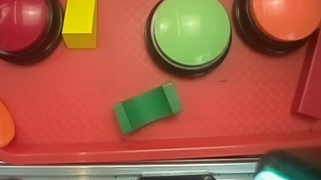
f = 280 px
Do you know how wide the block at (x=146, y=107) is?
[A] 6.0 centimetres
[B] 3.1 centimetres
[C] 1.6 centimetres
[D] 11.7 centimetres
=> [B] 3.1 centimetres
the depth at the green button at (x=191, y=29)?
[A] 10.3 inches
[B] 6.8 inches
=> [A] 10.3 inches
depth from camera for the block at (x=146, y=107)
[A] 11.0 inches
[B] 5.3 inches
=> [A] 11.0 inches
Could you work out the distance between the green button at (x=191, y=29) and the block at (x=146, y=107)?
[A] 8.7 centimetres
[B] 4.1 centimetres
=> [A] 8.7 centimetres
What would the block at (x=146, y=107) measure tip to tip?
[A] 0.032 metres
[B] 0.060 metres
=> [B] 0.060 metres
